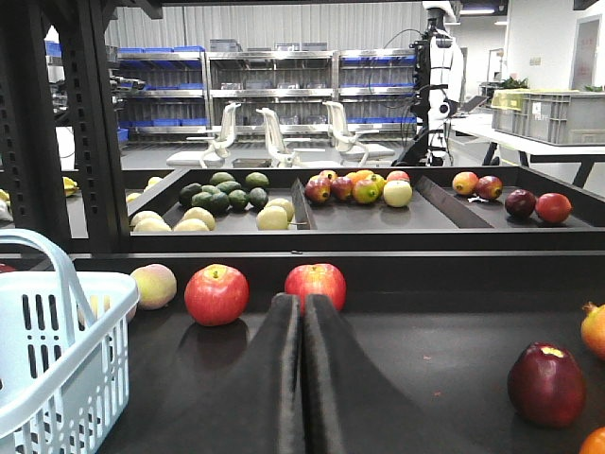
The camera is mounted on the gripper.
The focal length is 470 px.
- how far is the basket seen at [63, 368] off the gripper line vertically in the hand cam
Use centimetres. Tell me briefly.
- Should be 18.3 centimetres down.
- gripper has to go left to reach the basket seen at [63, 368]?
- Yes.
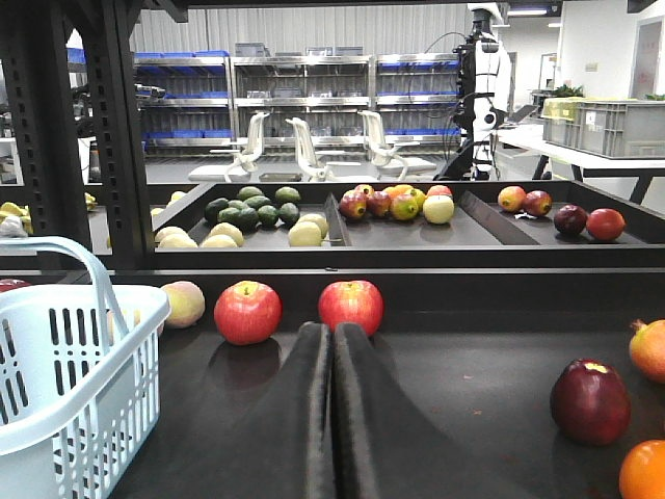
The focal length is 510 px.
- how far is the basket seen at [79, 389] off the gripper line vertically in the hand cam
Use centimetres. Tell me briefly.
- Should be 17.9 centimetres down.
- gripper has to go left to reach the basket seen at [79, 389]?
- Yes.
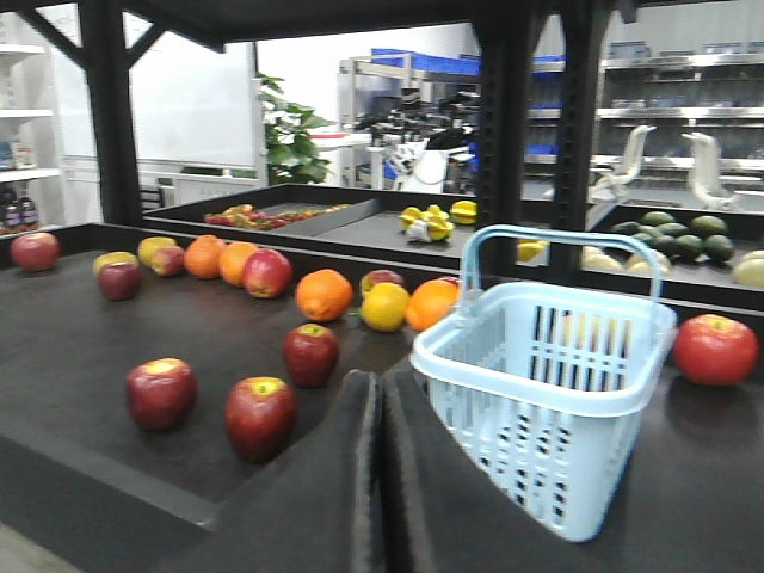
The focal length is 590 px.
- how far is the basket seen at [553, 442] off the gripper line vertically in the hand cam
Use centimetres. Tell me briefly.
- Should be 23.3 centimetres down.
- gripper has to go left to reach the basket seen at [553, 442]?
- No.
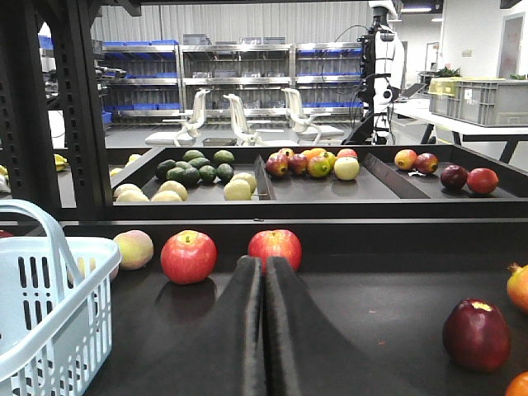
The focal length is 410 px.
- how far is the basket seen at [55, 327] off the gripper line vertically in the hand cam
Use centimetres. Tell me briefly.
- Should be 18.9 centimetres down.
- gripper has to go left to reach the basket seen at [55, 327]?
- Yes.
